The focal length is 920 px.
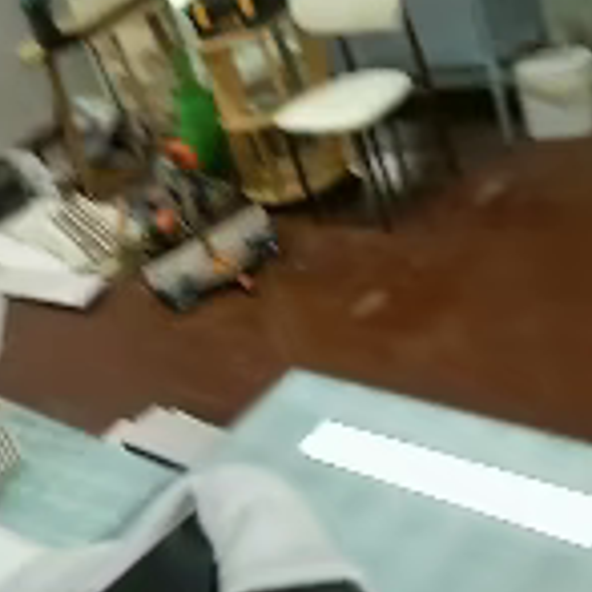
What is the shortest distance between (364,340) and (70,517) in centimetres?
158.1

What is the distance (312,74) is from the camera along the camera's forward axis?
332.7 cm

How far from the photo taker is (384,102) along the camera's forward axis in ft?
9.271

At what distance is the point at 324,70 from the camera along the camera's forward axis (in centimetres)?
335.6

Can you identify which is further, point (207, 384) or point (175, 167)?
point (175, 167)

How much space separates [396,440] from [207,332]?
193.2cm

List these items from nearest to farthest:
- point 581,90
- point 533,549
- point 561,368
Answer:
point 533,549 → point 561,368 → point 581,90

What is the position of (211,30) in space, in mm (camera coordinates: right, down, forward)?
(-296, -921, 3249)

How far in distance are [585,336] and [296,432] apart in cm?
141.8

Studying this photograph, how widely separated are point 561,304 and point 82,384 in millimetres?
1432

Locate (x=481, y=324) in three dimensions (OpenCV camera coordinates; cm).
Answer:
(48.2, 7.5, 246.6)

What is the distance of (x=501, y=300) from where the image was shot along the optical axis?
252.6 centimetres

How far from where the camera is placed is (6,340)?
3.274 m

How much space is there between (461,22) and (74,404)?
1891mm

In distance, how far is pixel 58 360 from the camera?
118.95 inches

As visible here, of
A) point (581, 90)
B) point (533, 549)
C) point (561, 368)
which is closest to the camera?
point (533, 549)

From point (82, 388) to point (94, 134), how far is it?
5.184 feet

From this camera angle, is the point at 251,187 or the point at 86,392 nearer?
the point at 86,392

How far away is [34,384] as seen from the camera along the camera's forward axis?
2.939m

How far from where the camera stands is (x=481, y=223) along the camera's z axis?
2.897 m

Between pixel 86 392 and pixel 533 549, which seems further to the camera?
pixel 86 392

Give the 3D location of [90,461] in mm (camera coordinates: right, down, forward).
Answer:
(-261, 210, 1148)

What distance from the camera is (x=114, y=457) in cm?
114.2
